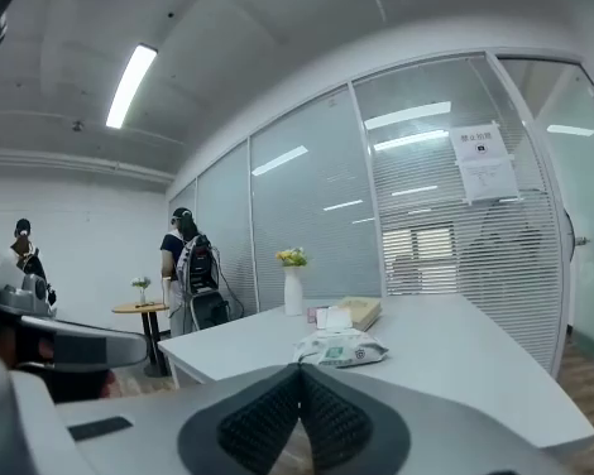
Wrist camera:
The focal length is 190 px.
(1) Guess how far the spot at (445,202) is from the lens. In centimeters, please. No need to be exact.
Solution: 92
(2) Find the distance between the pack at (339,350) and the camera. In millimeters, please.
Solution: 328
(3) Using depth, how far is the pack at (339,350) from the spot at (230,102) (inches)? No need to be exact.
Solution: 121
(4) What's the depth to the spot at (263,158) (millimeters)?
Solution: 1816
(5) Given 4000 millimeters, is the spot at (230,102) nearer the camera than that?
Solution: yes
